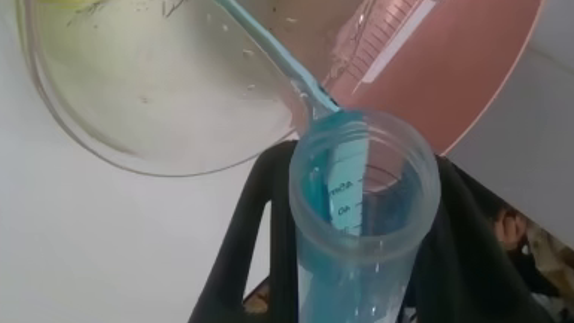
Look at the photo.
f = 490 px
what is distance of pixel (99, 200) to the camera
A) 9.5 inches B) 4.5 inches
Answer: A
Give the depth of pixel (240, 32) relative to the camera.
A) 4.4 inches B) 19.0 inches C) 39.6 inches D) 9.2 inches
Answer: D
What is the distance between the camera and pixel (148, 280)?
A) 11.8 inches B) 16.9 inches
Answer: A
how far away is pixel (207, 78) from the camera in this shot
A) 22.7 inches B) 9.3 inches C) 6.0 inches D) 14.5 inches
Answer: B
Work out whether pixel (216, 188) or pixel (20, 52) is the more distant one.
A) pixel (20, 52) B) pixel (216, 188)
Answer: B
Tell me the distance from the viewpoint to pixel (188, 55).
A) 21.9 inches B) 8.8 inches C) 34.6 inches D) 13.9 inches
Answer: B
For the log: distance between pixel (99, 200) and pixel (148, 280)?
A) 1.0 inches B) 3.2 inches C) 0.6 inches D) 1.8 inches
Answer: B
